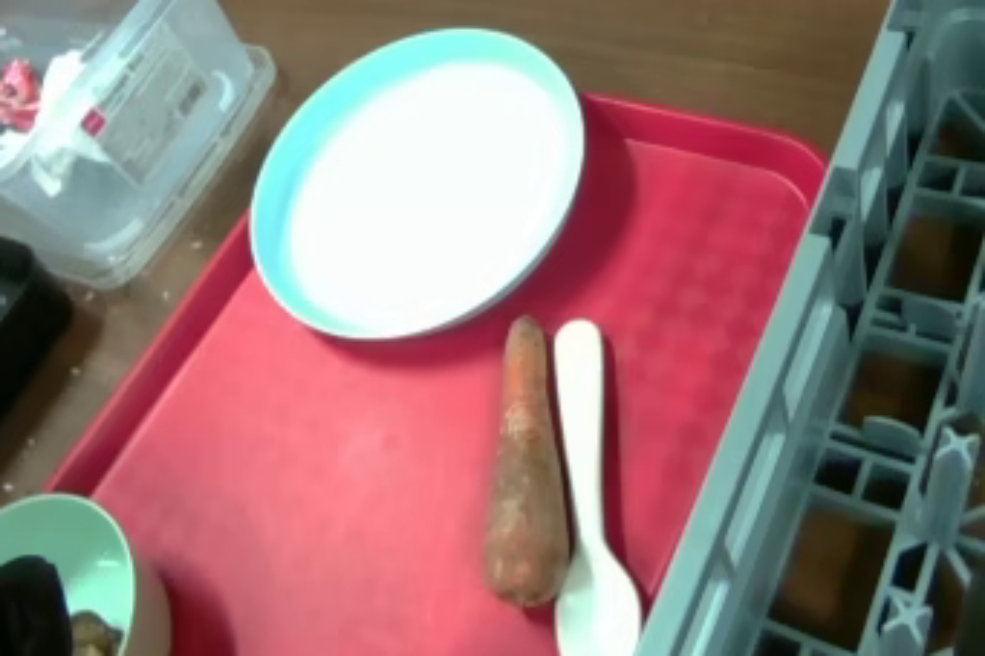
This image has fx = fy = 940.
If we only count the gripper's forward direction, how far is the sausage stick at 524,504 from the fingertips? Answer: About 216 mm.
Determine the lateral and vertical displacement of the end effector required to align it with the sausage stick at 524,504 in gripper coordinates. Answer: Right: 2 mm, down: 161 mm.
